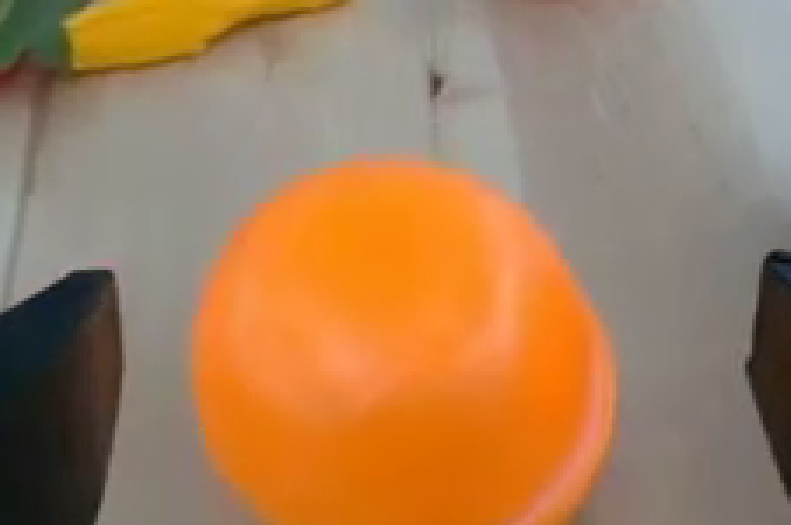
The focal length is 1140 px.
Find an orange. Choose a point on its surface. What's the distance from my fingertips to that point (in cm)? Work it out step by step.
Where the fingertips would meet: pixel (428, 316), depth ≈ 11.0 cm
Orange: pixel (400, 337), depth ≈ 12.9 cm
Ahead = object depth - fingertip depth = 12.9 - 11.0 = 1.9 cm
Right of the fingertips ≈ -0.1 cm
Down from the fingertips ≈ 0.6 cm
Straight-line distance = sqrt(ahead^2 + right^2 + down^2) = sqrt(1.9^2 + (-0.1)^2 + 0.6^2) = 2.0 cm
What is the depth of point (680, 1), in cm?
23.5
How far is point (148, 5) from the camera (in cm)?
22.1
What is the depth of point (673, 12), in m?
0.233
